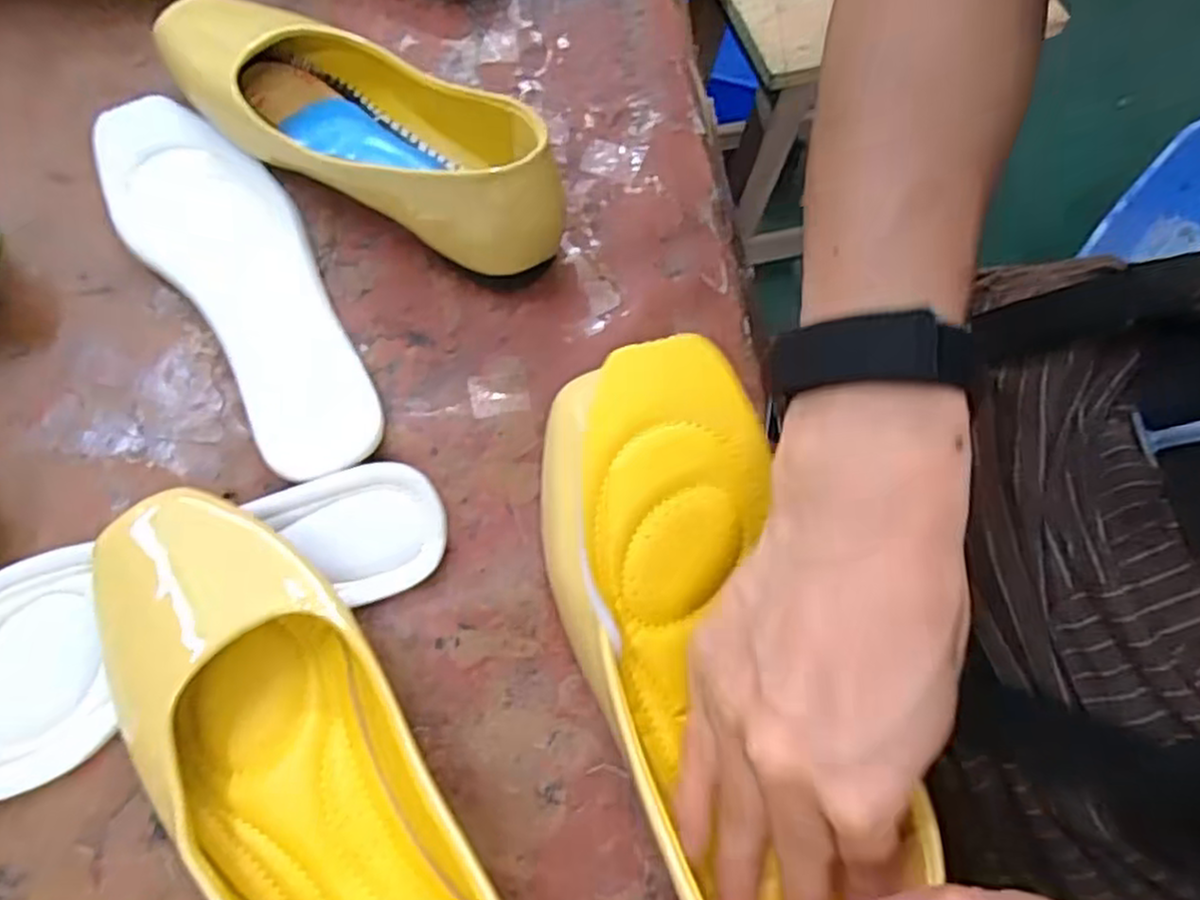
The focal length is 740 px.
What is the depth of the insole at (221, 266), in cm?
35.3
